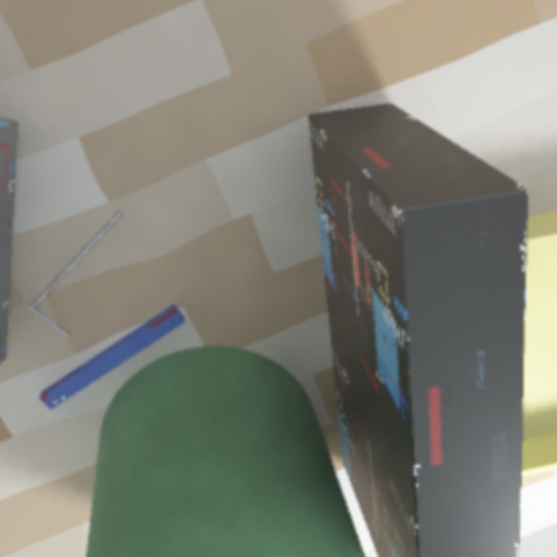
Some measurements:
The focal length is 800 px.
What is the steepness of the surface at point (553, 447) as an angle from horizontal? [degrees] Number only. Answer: 90
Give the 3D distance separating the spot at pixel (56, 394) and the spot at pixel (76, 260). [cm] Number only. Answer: 7.6
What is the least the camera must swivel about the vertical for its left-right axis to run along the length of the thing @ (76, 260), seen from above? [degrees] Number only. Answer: 45
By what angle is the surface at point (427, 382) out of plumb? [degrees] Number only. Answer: 90
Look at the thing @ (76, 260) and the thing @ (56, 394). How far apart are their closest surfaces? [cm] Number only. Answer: 1.7
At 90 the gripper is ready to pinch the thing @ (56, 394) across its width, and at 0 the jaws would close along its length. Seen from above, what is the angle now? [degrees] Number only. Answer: 31
